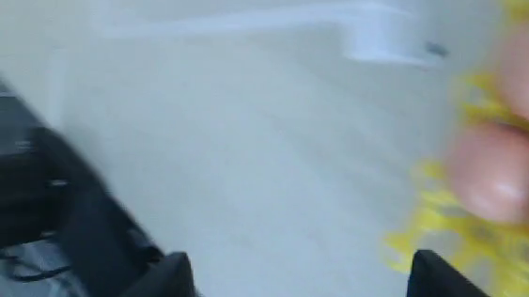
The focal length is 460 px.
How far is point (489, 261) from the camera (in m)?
0.239
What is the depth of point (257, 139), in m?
0.352
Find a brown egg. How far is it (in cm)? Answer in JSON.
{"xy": [500, 175], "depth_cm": 19.1}
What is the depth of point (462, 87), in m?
0.255
